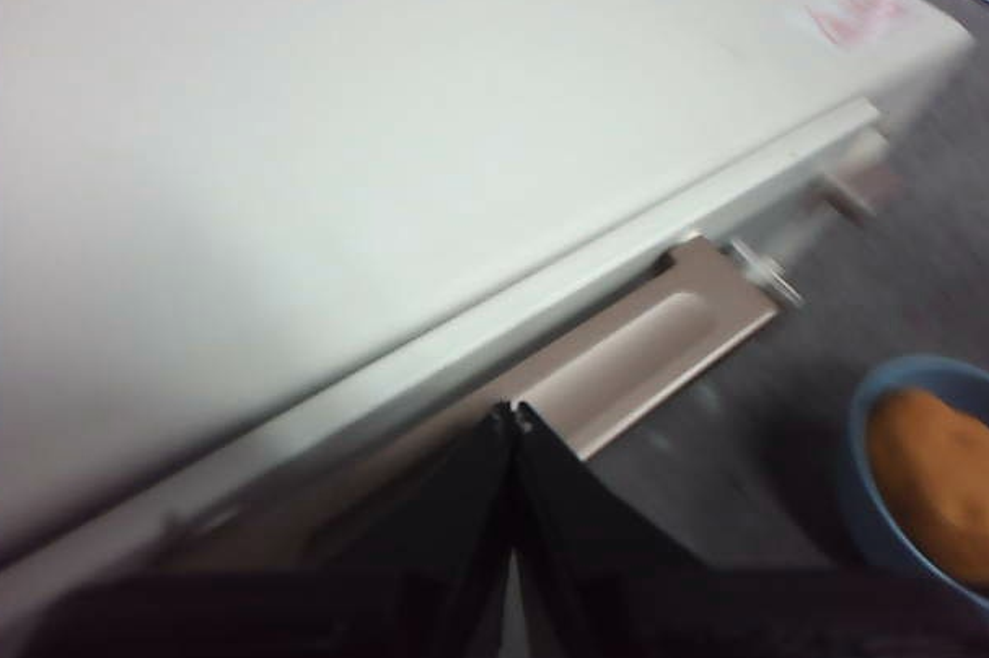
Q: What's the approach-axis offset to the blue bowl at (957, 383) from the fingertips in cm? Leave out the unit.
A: 21.7
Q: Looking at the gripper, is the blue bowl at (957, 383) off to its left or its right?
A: right
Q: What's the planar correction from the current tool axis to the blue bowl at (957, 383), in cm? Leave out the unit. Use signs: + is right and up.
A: (21.7, -10.4)
